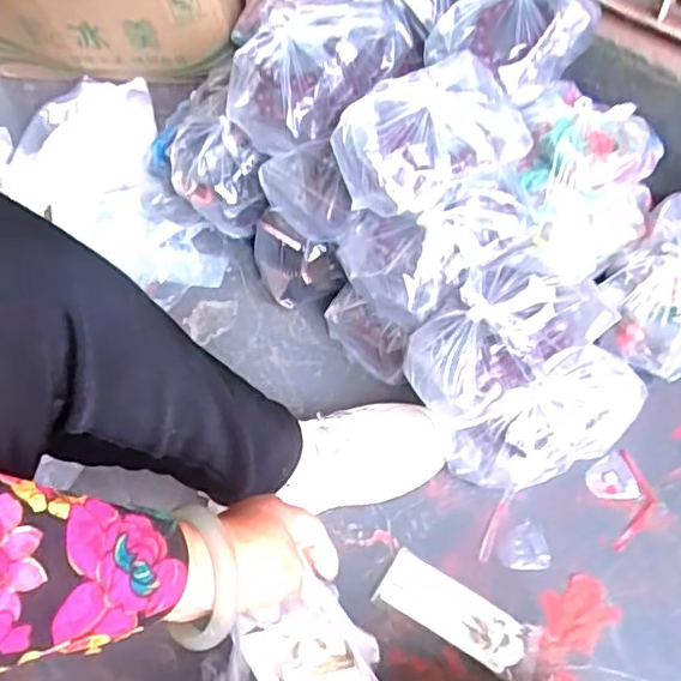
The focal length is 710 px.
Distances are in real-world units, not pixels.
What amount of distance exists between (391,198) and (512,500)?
0.318 metres

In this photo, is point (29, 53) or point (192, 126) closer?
point (192, 126)

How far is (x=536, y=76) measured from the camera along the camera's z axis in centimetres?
66.9

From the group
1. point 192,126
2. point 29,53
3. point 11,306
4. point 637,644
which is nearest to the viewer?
point 11,306

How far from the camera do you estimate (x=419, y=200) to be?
0.617 metres

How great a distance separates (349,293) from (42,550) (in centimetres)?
47.7

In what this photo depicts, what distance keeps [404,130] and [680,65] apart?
0.312 m

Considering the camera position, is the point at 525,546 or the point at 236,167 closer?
the point at 525,546

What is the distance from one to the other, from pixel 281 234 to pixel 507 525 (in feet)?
1.214

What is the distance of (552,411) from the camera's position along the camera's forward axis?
63.9 cm

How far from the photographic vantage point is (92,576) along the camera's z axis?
1.052ft

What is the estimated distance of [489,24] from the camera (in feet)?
2.144

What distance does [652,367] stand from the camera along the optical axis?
2.332ft

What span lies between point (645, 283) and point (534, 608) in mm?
329

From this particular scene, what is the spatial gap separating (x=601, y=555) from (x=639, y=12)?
535mm

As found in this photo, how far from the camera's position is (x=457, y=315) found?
61.8cm

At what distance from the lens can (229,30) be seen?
2.975 ft

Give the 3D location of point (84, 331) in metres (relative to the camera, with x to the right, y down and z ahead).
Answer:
(-0.136, -0.005, 0.374)

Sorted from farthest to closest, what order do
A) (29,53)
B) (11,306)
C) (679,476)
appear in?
(29,53) > (679,476) > (11,306)

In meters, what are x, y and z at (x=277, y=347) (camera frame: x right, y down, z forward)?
(-0.070, 0.007, 0.788)

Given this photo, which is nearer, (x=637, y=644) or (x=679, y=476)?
(x=637, y=644)

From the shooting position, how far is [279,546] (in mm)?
401

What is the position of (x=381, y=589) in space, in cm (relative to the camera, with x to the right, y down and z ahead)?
(3.8, 23.0, 65.2)
